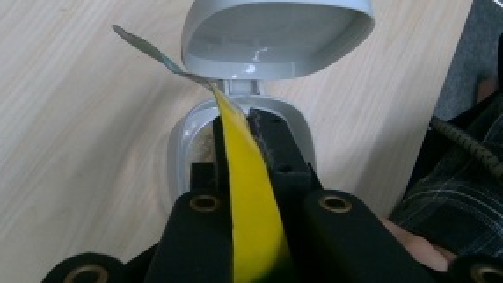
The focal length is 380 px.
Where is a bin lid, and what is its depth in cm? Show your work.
Pixel: (277, 23)
Edges: (185, 25), (371, 25)
Apparent span = 371 - 185 = 186 px
Real span ≈ 7.1 cm
Distance from the camera = focal length × real span / apparent span = 380 × 7.1 / 186 = 14.5 cm
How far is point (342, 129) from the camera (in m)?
0.325
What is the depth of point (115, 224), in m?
0.270
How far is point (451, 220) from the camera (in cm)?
24.7
